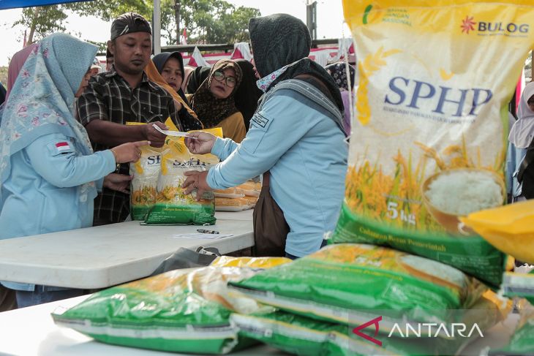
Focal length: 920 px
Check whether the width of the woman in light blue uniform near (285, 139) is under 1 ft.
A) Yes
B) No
B
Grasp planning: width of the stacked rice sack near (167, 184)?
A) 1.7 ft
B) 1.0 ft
B
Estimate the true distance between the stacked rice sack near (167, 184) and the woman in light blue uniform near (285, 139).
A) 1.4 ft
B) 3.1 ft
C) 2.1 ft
C
